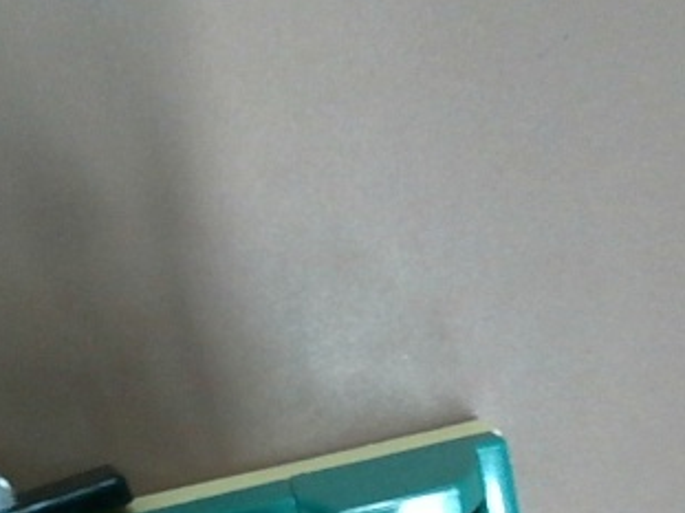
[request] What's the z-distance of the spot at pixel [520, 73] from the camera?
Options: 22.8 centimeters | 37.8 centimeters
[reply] 22.8 centimeters
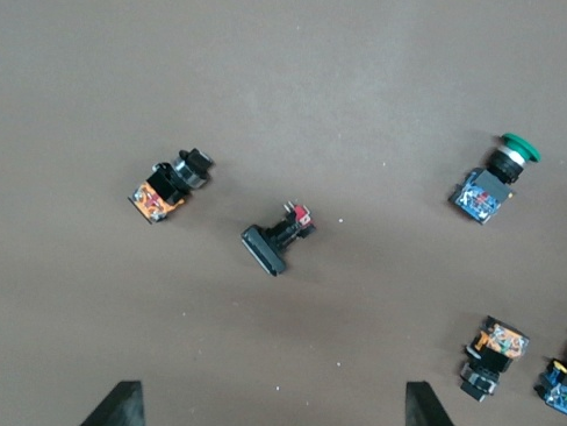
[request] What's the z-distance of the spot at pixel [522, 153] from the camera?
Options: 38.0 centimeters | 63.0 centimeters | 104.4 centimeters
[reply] 38.0 centimeters
